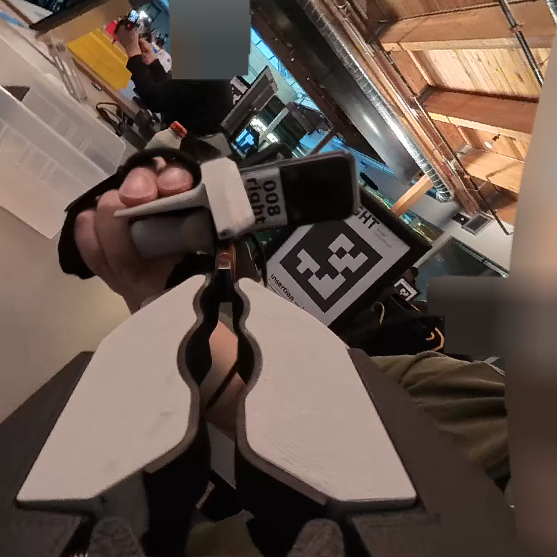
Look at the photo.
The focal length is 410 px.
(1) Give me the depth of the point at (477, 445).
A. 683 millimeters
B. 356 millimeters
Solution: B.
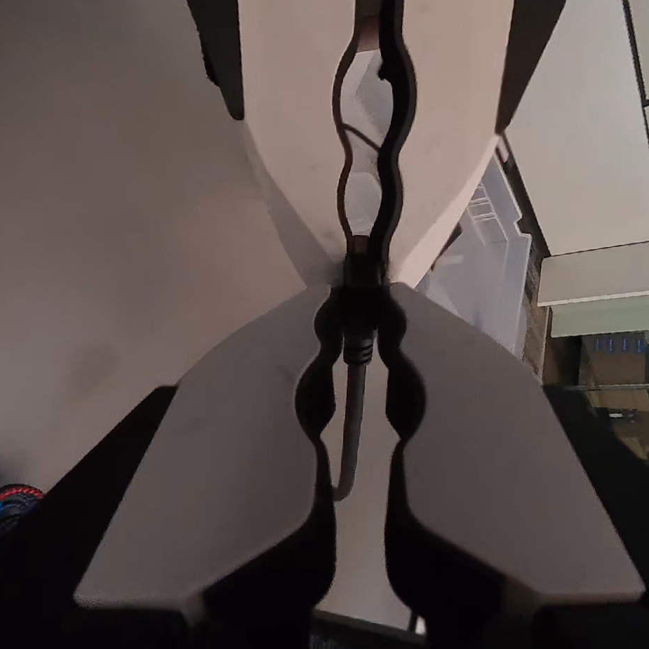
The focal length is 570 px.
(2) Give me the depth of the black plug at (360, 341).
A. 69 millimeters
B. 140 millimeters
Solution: B.
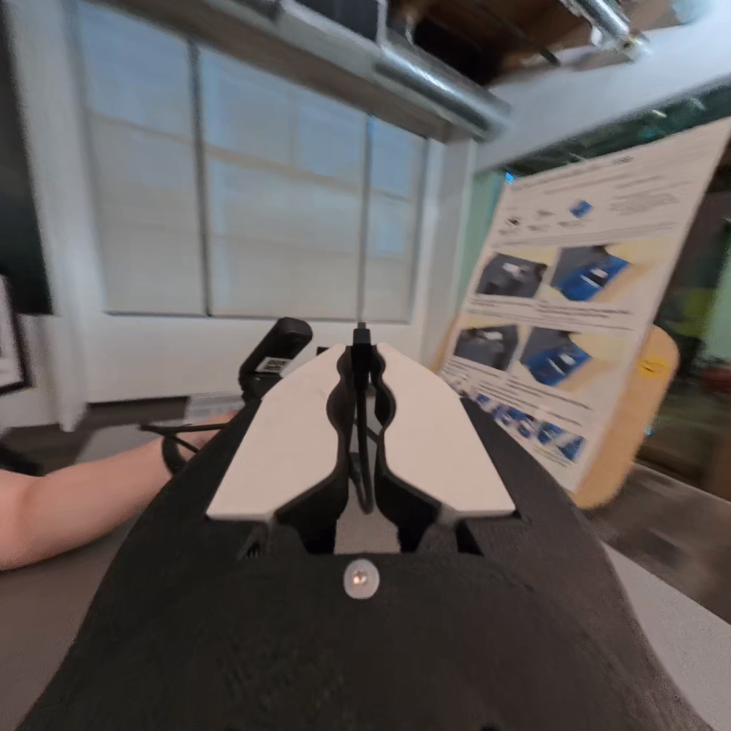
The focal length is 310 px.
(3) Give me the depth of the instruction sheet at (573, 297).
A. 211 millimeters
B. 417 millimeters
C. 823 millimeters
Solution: B.
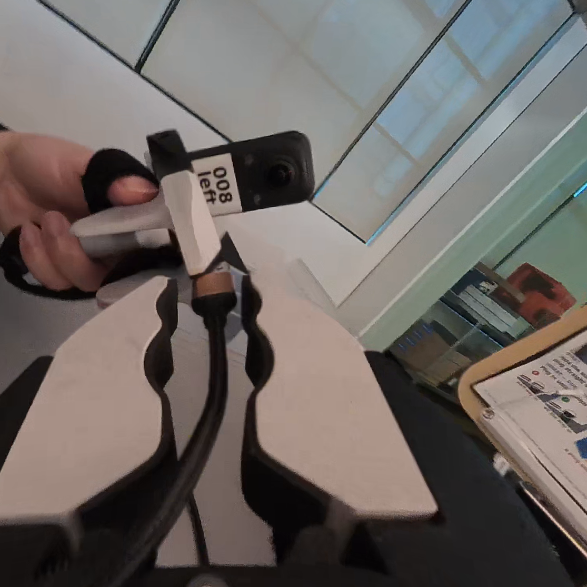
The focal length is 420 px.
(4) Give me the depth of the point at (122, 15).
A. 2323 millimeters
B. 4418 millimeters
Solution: A.
